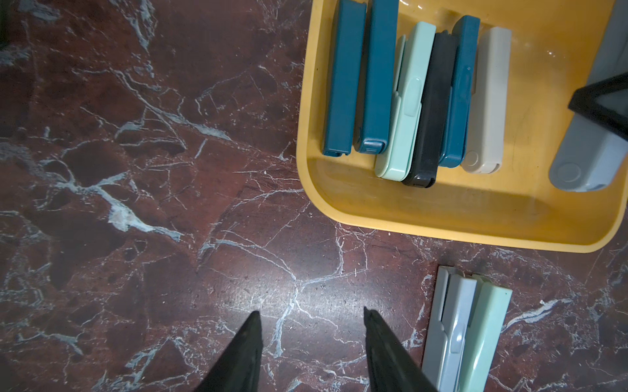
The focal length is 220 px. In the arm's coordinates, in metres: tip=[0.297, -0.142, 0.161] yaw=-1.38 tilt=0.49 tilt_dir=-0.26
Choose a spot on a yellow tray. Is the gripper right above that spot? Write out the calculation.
Yellow tray: at (507, 208)
Where the gripper would land: (282, 240)
Gap right in the picture: about 0.289 m
Gap up in the picture: about 0.027 m
Picture right, in the arm's axes = (cos(yaw), sin(yaw)) = (cos(-1.38), sin(-1.38)) = (0.190, -0.982)
Picture up, in the arm's axes = (-sin(yaw), cos(yaw)) = (0.982, 0.190)
Move = gap right * picture right + gap up * picture up = 0.289 * (0.190, -0.982) + 0.027 * (0.982, 0.190) = (0.081, -0.279) m
New position = tip + move = (0.297, -0.142) + (0.081, -0.279) = (0.378, -0.421) m
Length of the move = sqrt(0.081^2 + (-0.279)^2) = 0.291 m
Lined up (within 0.02 m)? 0.291 >= 0.02, so no
